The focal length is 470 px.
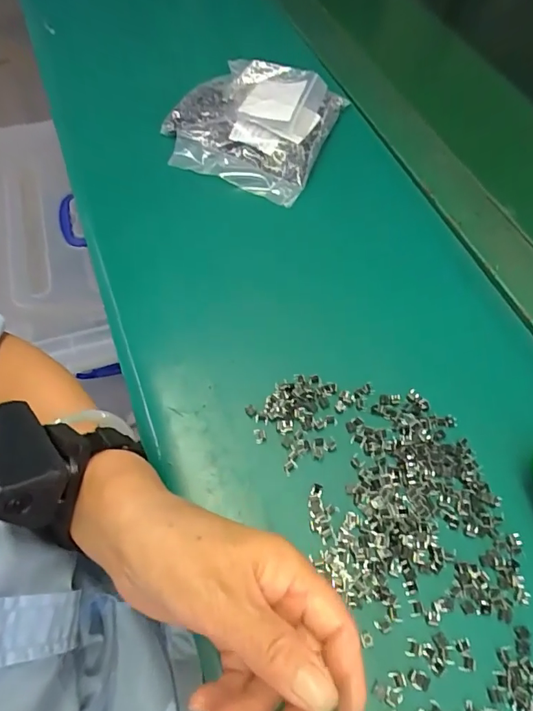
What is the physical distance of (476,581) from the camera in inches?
10.36

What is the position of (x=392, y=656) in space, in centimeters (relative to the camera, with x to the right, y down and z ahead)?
(6.8, 16.2, 24.4)

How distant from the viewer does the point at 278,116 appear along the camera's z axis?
0.435 m

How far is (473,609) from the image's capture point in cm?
25.8

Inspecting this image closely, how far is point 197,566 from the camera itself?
200 millimetres

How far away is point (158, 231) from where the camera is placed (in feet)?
3.965

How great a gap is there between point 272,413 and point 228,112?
0.978 ft

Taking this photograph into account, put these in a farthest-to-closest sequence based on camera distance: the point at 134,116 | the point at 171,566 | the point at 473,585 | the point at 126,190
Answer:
the point at 126,190
the point at 134,116
the point at 473,585
the point at 171,566

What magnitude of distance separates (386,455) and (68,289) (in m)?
0.685

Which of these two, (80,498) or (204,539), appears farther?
(80,498)

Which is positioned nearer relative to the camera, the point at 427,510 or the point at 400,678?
the point at 400,678

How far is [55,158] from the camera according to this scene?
3.212ft

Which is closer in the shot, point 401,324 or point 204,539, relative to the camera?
point 204,539

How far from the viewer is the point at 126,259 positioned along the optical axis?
1.304m

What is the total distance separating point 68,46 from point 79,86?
96 millimetres

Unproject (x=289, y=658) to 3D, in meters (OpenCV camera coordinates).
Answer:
(0.009, 0.123, 0.184)

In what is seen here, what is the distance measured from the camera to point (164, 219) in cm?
117.9

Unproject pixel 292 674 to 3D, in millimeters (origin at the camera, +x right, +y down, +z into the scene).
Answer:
(10, 128, 182)

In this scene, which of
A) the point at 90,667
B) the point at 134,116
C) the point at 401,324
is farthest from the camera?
the point at 134,116

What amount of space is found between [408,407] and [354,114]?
329 millimetres

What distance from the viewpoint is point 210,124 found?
447 millimetres

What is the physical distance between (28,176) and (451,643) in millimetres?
1020

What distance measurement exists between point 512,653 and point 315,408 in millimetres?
178
